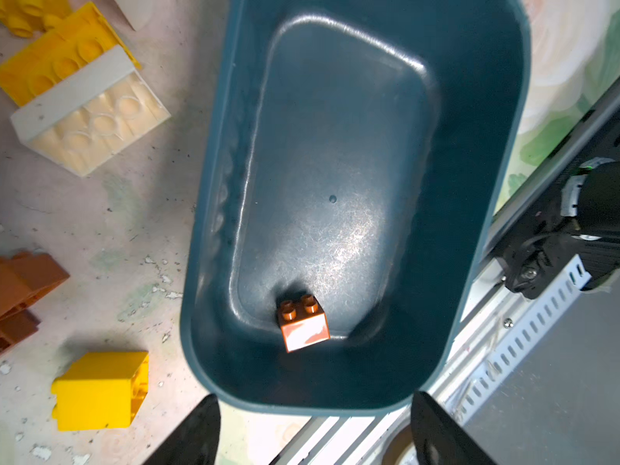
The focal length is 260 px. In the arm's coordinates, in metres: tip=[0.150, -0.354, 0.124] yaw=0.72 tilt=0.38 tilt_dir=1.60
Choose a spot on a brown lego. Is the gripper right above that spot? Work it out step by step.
Brown lego: at (302, 318)
Spot straight below the gripper: (277, 295)
Offset right in the image ≈ 0.012 m
Offset up in the image ≈ -0.004 m
Image right, in the arm's axes = (cos(yaw), sin(yaw)) = (cos(0.72), sin(0.72)) = (0.752, 0.659)
Image up, in the arm's axes = (-sin(yaw), cos(yaw)) = (-0.659, 0.752)
Move = offset right × image right + offset up × image up = 0.012 × (0.752, 0.659) + (-0.004) × (-0.659, 0.752) = (0.012, 0.005) m
New position = tip + move = (0.150, -0.354) + (0.012, 0.005) = (0.162, -0.349) m
Distance to move = √(0.012² + 0.005²) = 0.013 m
Lined up (within 0.02 m)? 0.013 < 0.02, so yes
